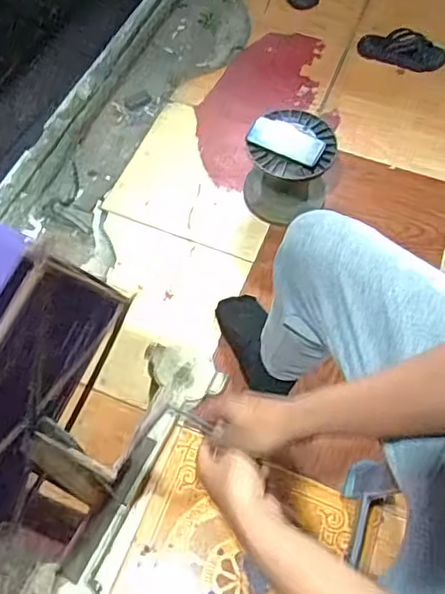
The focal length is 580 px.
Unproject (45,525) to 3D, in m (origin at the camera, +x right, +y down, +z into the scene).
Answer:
(-0.323, 0.413, 1.098)

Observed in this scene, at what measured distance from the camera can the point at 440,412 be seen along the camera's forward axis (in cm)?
53.3

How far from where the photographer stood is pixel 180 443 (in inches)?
44.06

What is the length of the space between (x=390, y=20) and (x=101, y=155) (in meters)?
0.904

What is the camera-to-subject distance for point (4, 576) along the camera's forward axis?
1052 millimetres

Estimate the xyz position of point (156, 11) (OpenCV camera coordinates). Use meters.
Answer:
(-0.195, -0.836, 1.626)

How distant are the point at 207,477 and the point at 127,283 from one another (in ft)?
2.376

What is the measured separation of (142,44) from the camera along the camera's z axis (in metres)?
1.595

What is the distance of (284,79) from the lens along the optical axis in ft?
5.204

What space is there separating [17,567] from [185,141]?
101.7 centimetres

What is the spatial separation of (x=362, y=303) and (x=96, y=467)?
0.334m

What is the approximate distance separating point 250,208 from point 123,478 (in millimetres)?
660

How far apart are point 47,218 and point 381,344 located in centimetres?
96.8

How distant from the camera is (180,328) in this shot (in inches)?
48.75

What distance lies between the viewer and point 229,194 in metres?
1.392

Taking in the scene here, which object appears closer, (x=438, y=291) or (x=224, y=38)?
(x=438, y=291)

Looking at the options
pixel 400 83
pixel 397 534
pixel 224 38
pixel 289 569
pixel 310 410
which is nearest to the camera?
pixel 289 569

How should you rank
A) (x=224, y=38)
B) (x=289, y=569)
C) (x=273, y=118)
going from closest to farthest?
(x=289, y=569) < (x=273, y=118) < (x=224, y=38)

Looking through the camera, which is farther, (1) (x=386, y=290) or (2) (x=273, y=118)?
(2) (x=273, y=118)

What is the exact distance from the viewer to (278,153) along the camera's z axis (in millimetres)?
1211

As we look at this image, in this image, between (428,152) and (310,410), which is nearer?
(310,410)

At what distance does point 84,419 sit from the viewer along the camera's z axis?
3.745 ft

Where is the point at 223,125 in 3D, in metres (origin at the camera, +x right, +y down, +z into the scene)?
(0.002, -0.469, 1.541)
